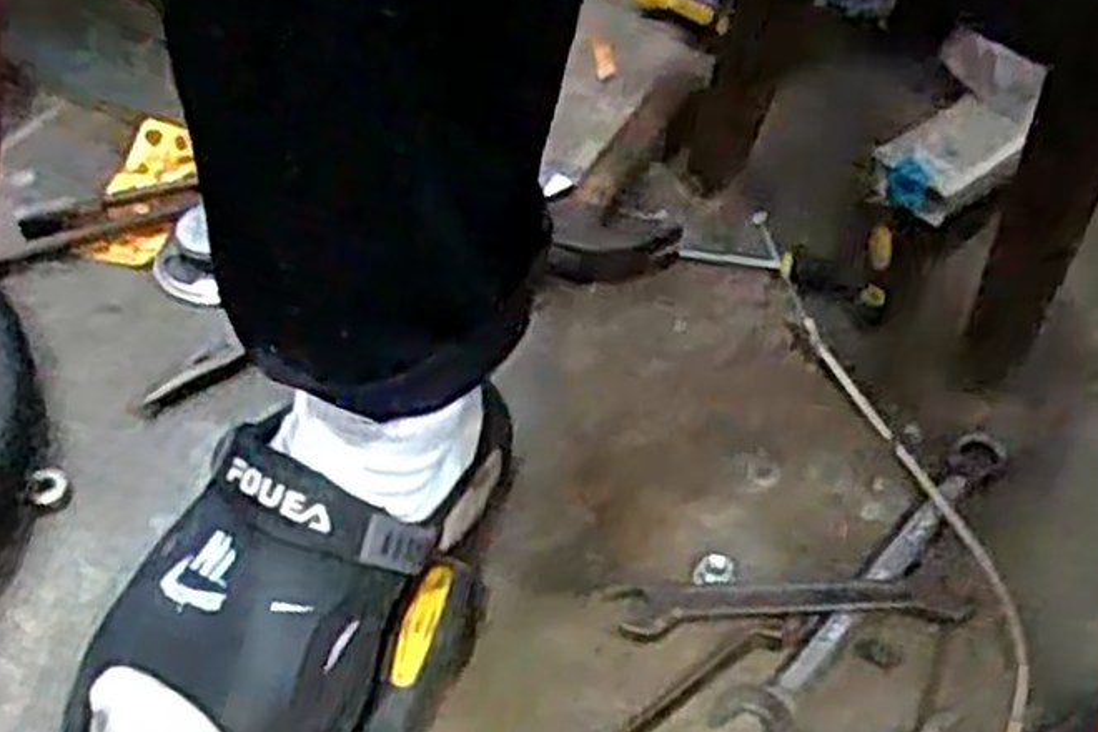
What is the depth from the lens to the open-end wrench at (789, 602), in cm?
58.7
